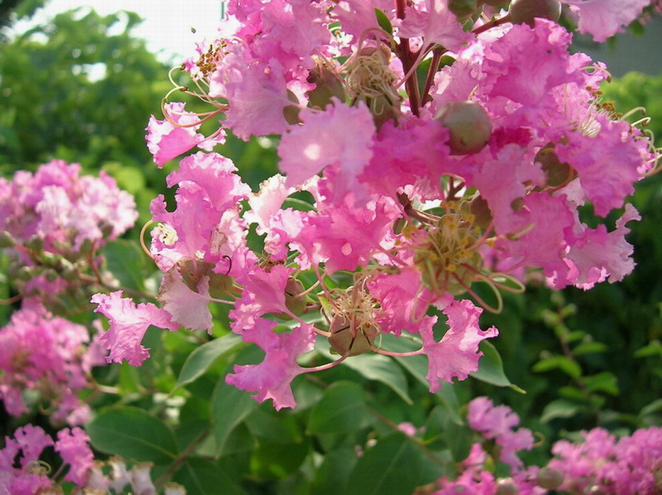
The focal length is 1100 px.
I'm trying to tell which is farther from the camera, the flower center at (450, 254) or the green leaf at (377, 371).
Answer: Of the flower center at (450, 254) and the green leaf at (377, 371), the more distant from the viewpoint is the green leaf.
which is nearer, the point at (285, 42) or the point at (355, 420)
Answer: Between the point at (285, 42) and the point at (355, 420), the one more in the foreground is the point at (285, 42).
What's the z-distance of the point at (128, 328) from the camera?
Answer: The point at (128, 328) appears at a camera distance of 16.5 cm.
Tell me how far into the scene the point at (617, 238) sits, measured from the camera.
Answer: The point at (617, 238) sits 15.7 cm from the camera.
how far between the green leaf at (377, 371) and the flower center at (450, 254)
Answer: The distance of the green leaf at (377, 371) from the flower center at (450, 254) is about 9.9 cm.
